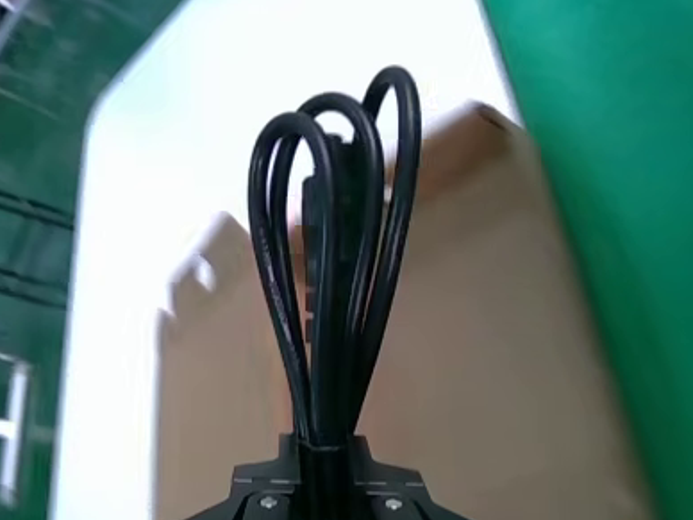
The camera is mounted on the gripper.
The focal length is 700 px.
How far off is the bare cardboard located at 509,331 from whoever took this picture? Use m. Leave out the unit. 0.388
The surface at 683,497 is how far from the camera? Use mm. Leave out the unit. 315
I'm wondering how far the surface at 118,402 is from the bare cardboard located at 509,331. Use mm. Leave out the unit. 423
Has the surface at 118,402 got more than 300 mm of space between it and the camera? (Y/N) Y
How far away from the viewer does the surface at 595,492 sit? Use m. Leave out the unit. 0.335
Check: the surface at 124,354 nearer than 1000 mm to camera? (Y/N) Y
